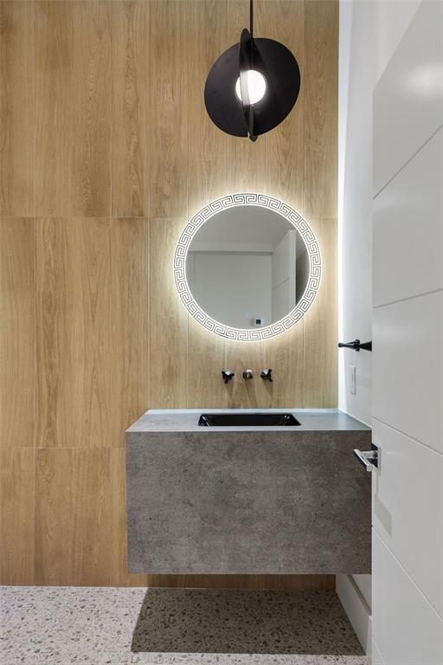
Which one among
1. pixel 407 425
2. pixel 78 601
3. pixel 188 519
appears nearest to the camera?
pixel 407 425

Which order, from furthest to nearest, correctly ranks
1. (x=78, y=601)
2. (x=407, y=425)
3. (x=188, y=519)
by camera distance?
(x=78, y=601)
(x=188, y=519)
(x=407, y=425)

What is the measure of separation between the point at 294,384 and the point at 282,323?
1.06 ft

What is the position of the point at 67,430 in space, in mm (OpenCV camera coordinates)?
(-802, 513, 2307)

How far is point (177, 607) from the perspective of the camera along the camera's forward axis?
212cm

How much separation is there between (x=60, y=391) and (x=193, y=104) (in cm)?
166

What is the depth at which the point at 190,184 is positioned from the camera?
231 centimetres

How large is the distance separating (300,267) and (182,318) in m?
0.67

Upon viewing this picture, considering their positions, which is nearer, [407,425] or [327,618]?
[407,425]

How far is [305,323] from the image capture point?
7.57ft

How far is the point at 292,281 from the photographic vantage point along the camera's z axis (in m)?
2.29

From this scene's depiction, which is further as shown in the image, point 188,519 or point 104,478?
point 104,478

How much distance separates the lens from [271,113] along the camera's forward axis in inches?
64.5

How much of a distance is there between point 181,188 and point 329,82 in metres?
0.94

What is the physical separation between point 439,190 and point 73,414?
2.01m

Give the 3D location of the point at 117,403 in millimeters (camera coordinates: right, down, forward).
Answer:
(-544, 368, 2305)

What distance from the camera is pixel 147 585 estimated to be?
7.49 feet

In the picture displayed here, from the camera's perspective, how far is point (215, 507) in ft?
5.74

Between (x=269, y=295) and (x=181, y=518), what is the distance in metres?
1.15

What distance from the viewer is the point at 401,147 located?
1.06 metres

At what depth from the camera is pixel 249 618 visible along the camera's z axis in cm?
203

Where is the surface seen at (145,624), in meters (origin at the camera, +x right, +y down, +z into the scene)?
(-0.34, 1.31, 1.98)

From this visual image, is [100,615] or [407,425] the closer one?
[407,425]
